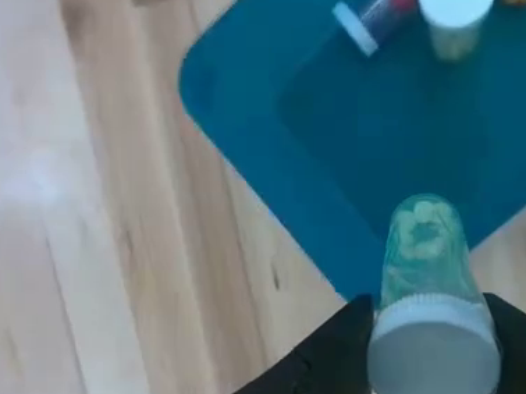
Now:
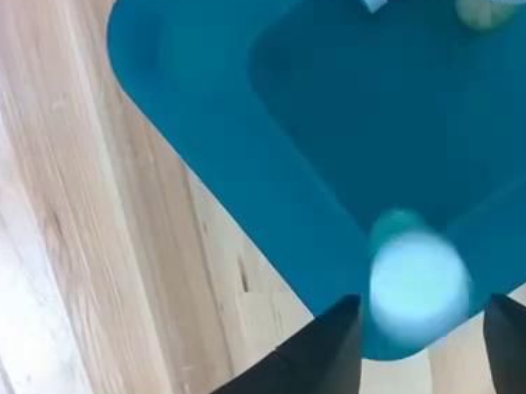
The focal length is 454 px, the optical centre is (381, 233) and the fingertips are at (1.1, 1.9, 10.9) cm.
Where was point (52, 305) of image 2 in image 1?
[122, 308]
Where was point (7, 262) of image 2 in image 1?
[92, 275]
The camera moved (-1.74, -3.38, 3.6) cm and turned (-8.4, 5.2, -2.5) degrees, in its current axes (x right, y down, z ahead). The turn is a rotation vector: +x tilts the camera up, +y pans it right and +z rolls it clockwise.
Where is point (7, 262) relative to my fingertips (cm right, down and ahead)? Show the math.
In image 1: (92, 275)
Lens distortion: small
Without the rotation = (92, 275) rotated by (8.4, -5.2, 2.5) degrees = (30, 194)
Shift in y = 194 - 262 = -68 px
Pixels from centre = 194 - 233 = -39 px
Depth = (focal length * move down - pixels from centre * move ahead) / shift = (454 * (-3.38) - (-39) * 3.6) / (-68) = (-1534.52 - (-140.4)) / (-68) = -1394.12 / (-68) = 20.5 cm
Right of the camera ~ -17.1 cm
Down from the camera ~ 1.3 cm
From the fingertips = (right, down, depth) - fingertips = (-17.1, 1.3, 20.5) - (1.1, 1.9, 10.9) = (-18.2, -0.6, 9.6) cm
Between the fingers? no
